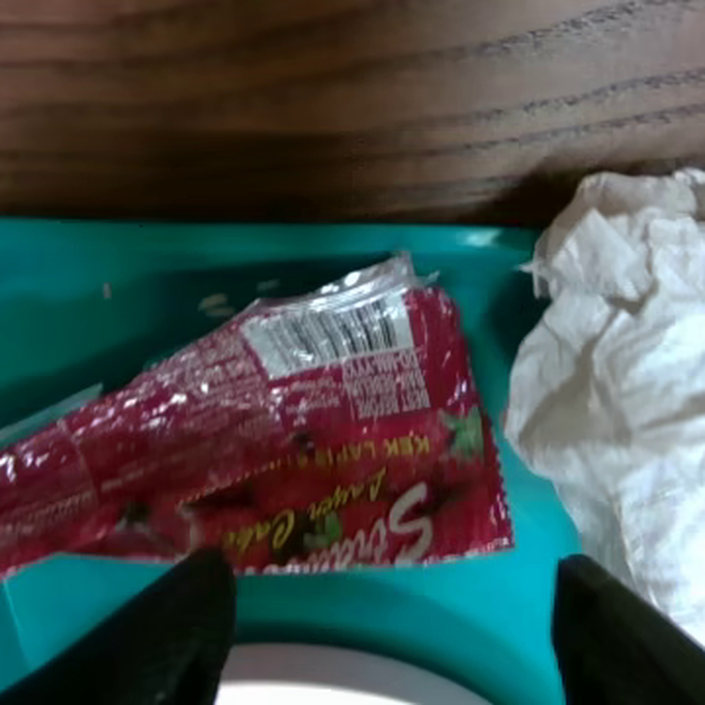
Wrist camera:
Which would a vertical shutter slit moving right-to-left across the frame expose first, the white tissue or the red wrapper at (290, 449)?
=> the white tissue
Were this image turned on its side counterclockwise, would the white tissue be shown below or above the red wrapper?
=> above
